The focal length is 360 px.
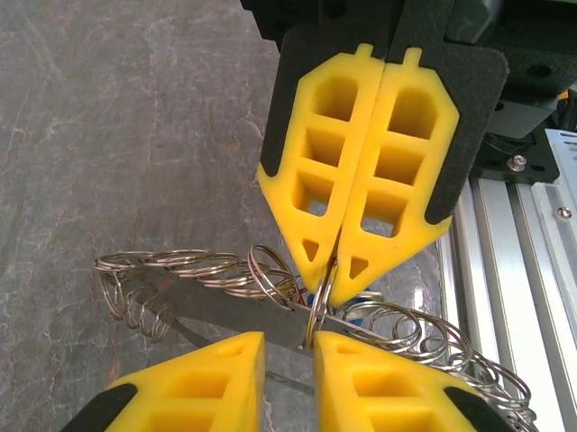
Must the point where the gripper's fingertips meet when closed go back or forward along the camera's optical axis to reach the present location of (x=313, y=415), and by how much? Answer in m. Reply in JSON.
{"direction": "forward", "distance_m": 0.098}

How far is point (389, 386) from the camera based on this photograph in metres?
0.073

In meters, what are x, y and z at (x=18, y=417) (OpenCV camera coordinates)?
(-0.142, 0.107, 0.189)

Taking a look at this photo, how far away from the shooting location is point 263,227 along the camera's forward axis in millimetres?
259

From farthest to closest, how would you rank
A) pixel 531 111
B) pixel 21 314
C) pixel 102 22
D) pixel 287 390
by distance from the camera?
pixel 102 22
pixel 21 314
pixel 287 390
pixel 531 111

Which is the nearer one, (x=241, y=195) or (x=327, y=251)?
(x=327, y=251)

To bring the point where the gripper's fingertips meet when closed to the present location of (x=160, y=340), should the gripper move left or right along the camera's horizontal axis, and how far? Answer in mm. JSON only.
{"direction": "left", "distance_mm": 75}

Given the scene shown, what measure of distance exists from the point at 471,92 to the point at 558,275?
23.1 centimetres

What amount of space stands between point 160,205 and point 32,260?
0.092 meters

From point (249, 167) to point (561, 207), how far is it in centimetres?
24.8

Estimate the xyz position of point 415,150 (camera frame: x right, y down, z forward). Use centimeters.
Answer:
(3.1, -1.6, 8.3)

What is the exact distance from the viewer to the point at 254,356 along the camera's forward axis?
78 mm

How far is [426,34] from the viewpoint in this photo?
0.079 metres

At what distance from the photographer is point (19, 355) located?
20.6cm

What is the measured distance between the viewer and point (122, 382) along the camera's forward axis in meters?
0.066

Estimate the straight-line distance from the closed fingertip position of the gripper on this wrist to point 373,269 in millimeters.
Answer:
30

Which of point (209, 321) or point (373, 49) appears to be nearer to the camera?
point (373, 49)

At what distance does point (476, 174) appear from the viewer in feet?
0.945

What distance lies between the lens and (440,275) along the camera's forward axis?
0.241 metres

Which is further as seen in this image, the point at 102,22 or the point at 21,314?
the point at 102,22

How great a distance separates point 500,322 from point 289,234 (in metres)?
0.198

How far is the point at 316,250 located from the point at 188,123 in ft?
0.853

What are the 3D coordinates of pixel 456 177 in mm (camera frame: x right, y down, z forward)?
(40, -9, 81)

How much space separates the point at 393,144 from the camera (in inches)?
3.31

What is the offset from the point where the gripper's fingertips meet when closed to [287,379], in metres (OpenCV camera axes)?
(0.001, 0.058, 0.109)

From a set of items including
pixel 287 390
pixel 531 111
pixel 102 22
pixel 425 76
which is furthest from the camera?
pixel 102 22
